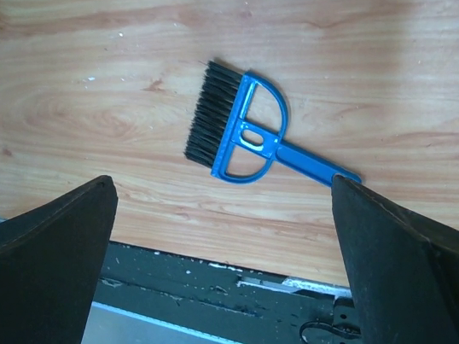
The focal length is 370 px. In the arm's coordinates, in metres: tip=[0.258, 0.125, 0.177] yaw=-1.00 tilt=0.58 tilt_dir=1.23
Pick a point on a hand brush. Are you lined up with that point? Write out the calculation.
Hand brush: at (221, 124)
Going straight down, the gripper lands at: (296, 78)
Offset right in the image ≈ -0.064 m
Offset up in the image ≈ -0.047 m
Image right, in the arm's axes = (cos(yaw), sin(yaw)) = (cos(-1.00), sin(-1.00)) = (0.540, -0.841)
Image up, in the arm's axes = (-sin(yaw), cos(yaw)) = (0.841, 0.540)
Move = offset right × image right + offset up × image up = -0.064 × (0.540, -0.841) + (-0.047) × (0.841, 0.540) = (-0.074, 0.028) m
Target = tip + move = (0.258, 0.125) + (-0.074, 0.028) = (0.184, 0.153) m
Length of the move = √((-0.074)² + 0.028²) = 0.079 m
Lined up (within 0.02 m)? 0.079 ≥ 0.02, so no
